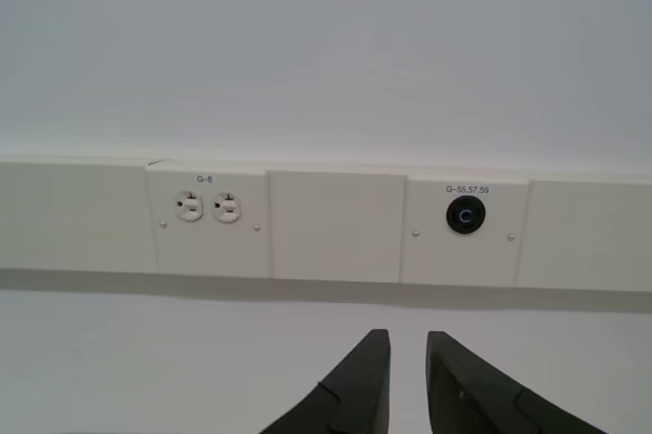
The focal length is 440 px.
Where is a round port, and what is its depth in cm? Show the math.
Position in the image: (466, 210)
Edges: (446, 215), (485, 215)
Size in pixels = 485 - 446 = 39 px
True size ~ 4.1 cm
Distance from the camera = focal length * true size / size in pixels = 440 * 4.1 / 39 = 46.3 cm
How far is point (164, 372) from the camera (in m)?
0.584
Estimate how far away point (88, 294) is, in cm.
54.0
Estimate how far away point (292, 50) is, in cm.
44.4
